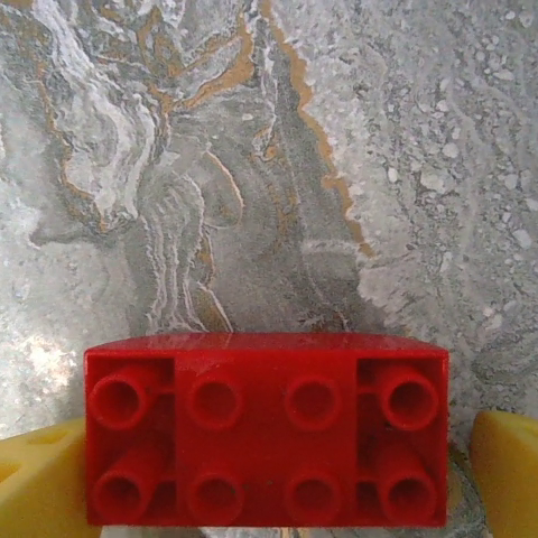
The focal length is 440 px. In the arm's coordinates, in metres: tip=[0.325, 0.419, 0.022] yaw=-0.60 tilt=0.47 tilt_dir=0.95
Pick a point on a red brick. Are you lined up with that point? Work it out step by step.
Red brick: at (268, 443)
Where the gripper would land: (295, 435)
Error right in the picture ≈ -0.005 m
Error up in the picture ≈ 0.007 m
Picture right, in the arm's axes = (cos(yaw), sin(yaw)) = (cos(-0.60), sin(-0.60)) = (0.825, -0.565)
Picture up, in the arm's axes = (-sin(yaw), cos(yaw)) = (0.565, 0.825)
Move = error right · picture right + error up · picture up = -0.005 · (0.825, -0.565) + 0.007 · (0.565, 0.825) = (0.000, 0.009) m
Target = tip + move = (0.325, 0.419) + (0.000, 0.009) = (0.325, 0.428) m
Length of the move = √(0.000² + 0.009²) = 0.009 m
Lined up (within 0.02 m)? 0.009 < 0.02, so yes
